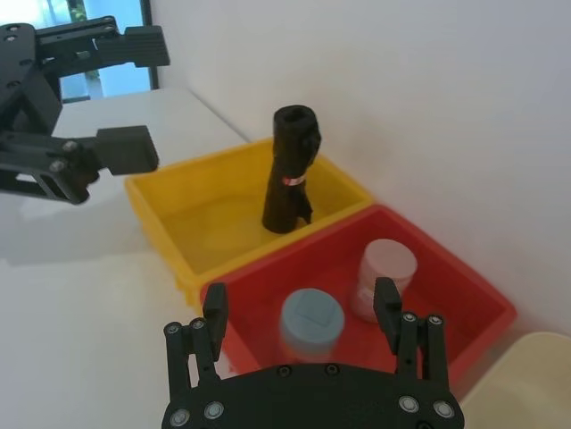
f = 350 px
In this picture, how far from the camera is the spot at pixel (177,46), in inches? 28.1in
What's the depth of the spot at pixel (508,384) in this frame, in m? 0.324m
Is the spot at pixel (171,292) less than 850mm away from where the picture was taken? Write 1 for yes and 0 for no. 1
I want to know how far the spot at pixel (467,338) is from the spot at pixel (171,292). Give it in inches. 12.1in
